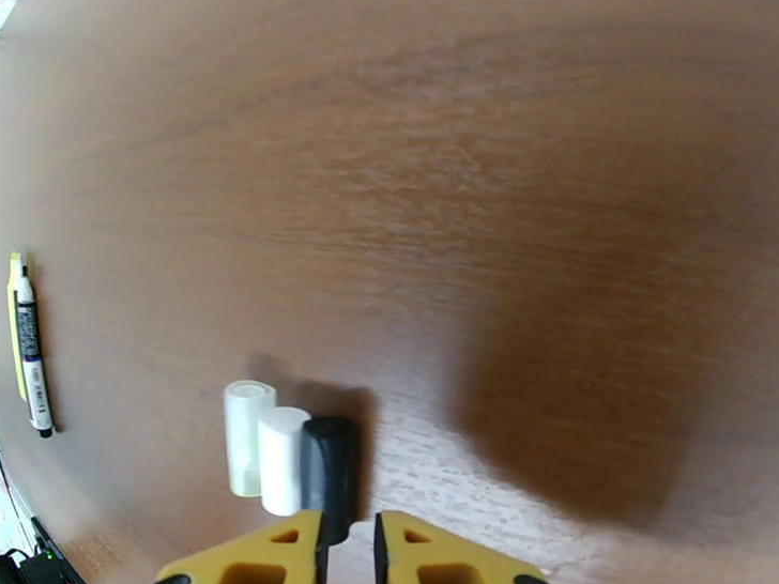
Input: If two balls were rolled at equal speed straight from the camera, one to the white pen at column 32, row 358 and one to the pen caps at column 284, row 458, which object would be hit later, the white pen at column 32, row 358 or the pen caps at column 284, row 458?
Output: the white pen
Input: Using the usual image convention with the origin at the top-left corner, which has a greater row index: the pen caps at column 284, row 458 or the yellow pen at column 14, row 310?
Output: the pen caps
Input: Stretching a string straight from the camera to each, which of the pen caps at column 284, row 458 or the white pen at column 32, row 358 needs more string?
Output: the white pen
Input: Between saying the white pen at column 32, row 358 is on the photo's right and saying it is on the photo's left, which is the mistake, the first or the second?
Output: the first
Input: Does the white pen at column 32, row 358 sit sideways between the pen caps at column 284, row 458 and the image's left edge?
Output: yes
Input: Nudging the yellow pen at column 14, row 310 so it sits further from the image's vertical centre line means moving it which way, right or left?
Output: left
